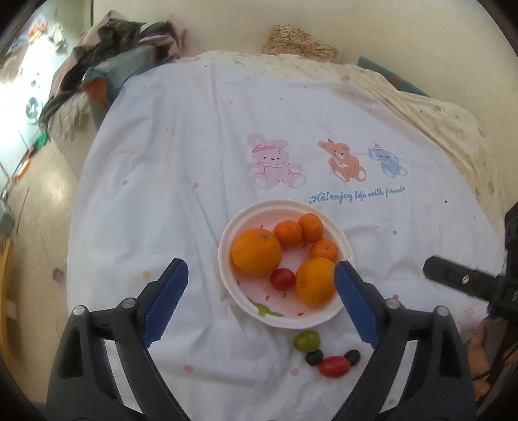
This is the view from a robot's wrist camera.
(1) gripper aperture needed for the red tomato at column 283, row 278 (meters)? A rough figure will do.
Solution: approx. 0.03 m
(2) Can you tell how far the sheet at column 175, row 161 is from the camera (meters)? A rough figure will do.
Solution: approx. 0.34 m
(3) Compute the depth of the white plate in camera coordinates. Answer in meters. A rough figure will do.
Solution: approx. 0.31 m
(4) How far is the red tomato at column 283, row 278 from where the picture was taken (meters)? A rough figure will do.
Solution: approx. 0.24 m
